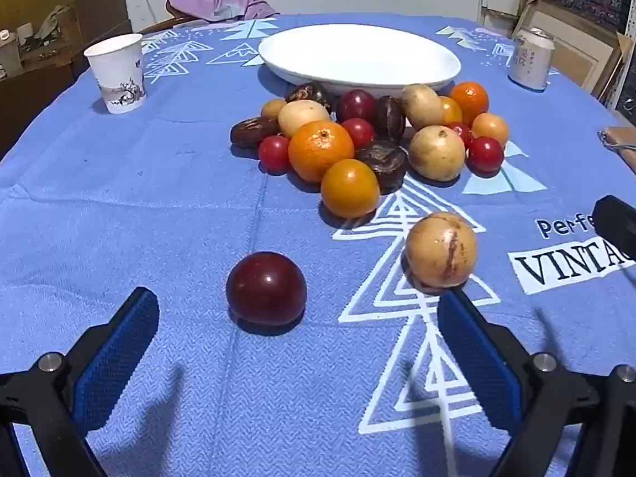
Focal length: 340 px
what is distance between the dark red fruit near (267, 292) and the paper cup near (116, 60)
around 12 inches
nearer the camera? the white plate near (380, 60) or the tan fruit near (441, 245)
the tan fruit
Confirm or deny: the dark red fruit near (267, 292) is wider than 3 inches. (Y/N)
N
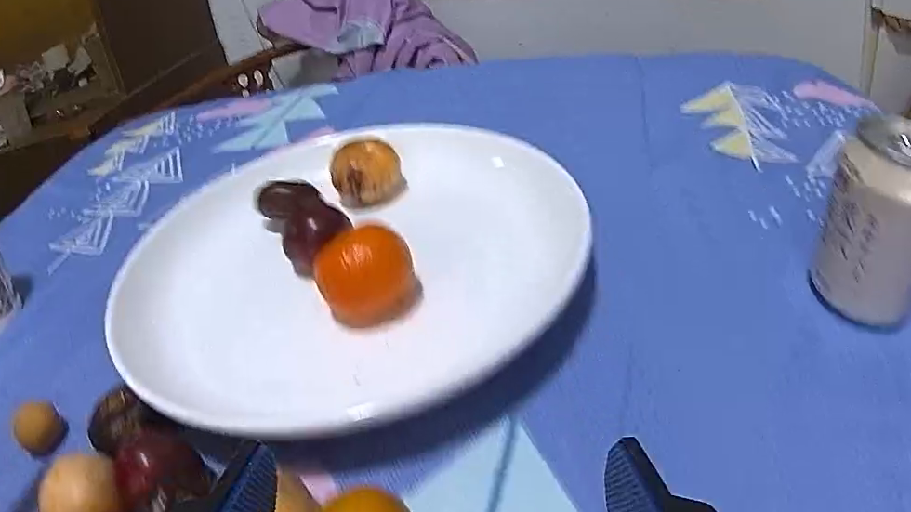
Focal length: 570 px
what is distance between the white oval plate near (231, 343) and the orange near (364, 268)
around 3 inches
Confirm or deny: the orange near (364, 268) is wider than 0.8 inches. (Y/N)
Y
